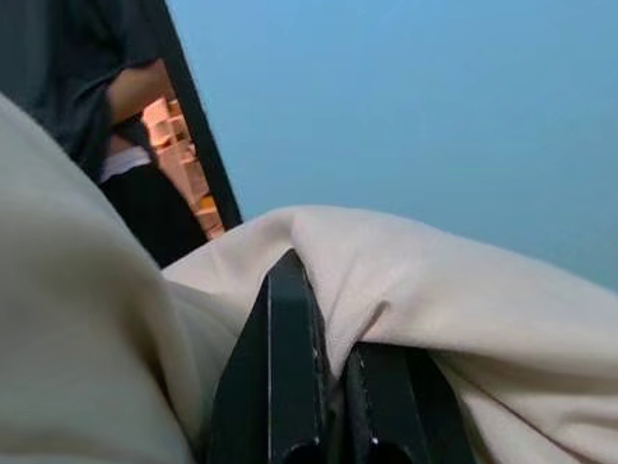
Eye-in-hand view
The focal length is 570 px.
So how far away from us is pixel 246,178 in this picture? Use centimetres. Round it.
approx. 47 centimetres
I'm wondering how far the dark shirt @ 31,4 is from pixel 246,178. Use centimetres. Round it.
approx. 60 centimetres
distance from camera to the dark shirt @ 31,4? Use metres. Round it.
approx. 0.82 metres
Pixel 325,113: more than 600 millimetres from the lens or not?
no
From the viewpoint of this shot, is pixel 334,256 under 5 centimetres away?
no
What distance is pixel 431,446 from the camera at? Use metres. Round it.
approx. 0.07 metres
